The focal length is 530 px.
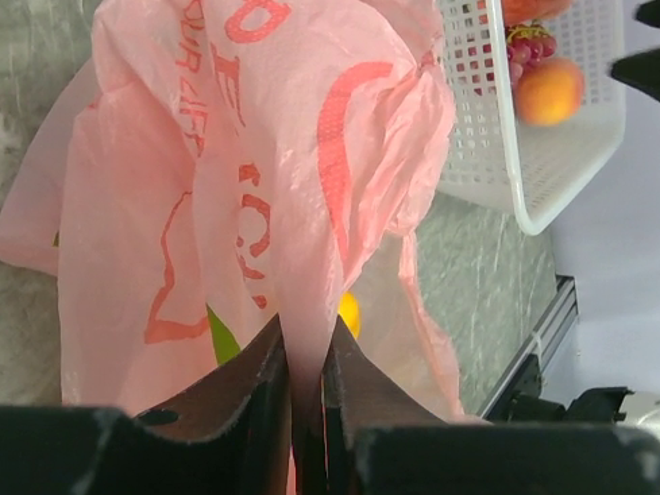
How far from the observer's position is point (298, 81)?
0.131 m

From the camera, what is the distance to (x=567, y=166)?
55.2 cm

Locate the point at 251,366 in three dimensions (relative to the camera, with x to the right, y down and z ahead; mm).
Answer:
(-15, 23, 100)

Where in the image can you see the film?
(263, 161)

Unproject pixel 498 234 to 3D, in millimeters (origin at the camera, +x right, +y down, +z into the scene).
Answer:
(203, -16, 636)

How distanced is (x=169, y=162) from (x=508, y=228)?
55.2cm

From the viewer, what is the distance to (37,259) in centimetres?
24.4

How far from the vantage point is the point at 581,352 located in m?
0.908

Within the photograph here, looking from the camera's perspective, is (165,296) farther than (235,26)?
Yes

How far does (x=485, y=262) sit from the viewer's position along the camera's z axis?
0.614 metres

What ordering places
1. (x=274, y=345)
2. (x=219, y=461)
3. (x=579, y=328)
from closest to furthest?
(x=219, y=461)
(x=274, y=345)
(x=579, y=328)

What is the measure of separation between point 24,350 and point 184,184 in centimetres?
14.1

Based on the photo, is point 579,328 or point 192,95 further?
point 579,328

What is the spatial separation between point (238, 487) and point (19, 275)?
0.734ft

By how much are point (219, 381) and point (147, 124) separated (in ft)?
0.373

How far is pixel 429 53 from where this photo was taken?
0.160 meters

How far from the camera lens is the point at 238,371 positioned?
97 millimetres

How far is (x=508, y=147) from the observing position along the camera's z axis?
0.400m
